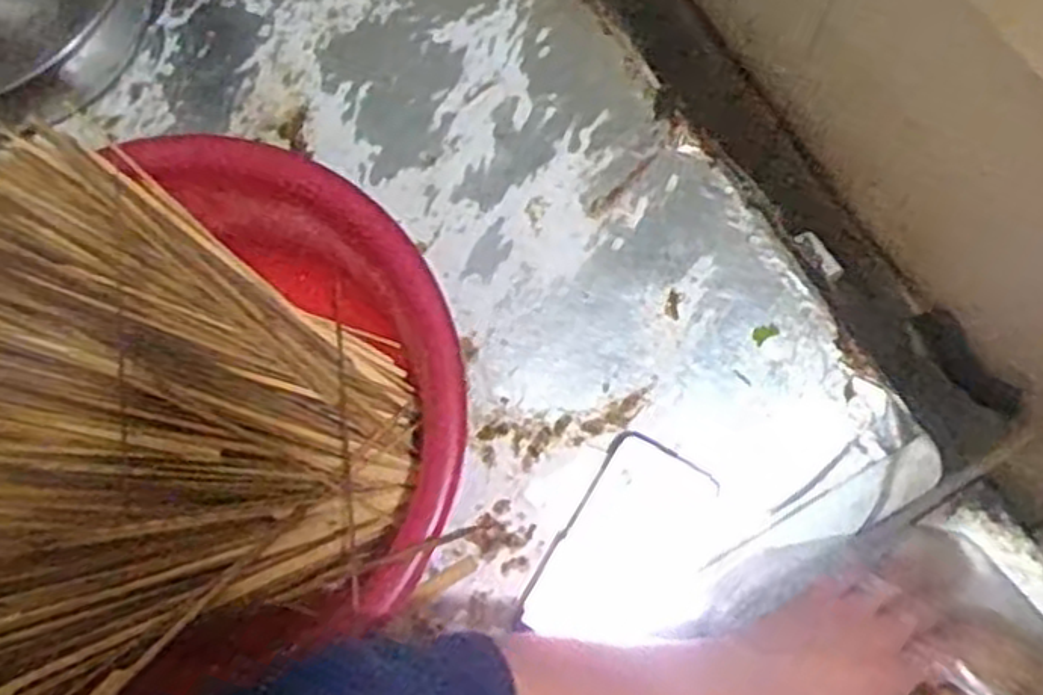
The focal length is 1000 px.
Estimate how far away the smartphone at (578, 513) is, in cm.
68.4
